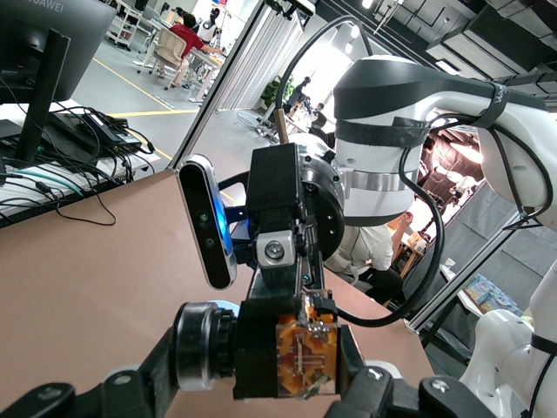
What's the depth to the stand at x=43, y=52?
about 0.793 metres
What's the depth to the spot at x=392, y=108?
about 0.369 metres
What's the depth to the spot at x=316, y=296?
about 0.157 metres
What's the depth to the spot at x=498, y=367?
about 0.693 metres
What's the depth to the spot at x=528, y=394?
about 0.629 metres
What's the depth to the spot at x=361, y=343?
about 1.087 metres
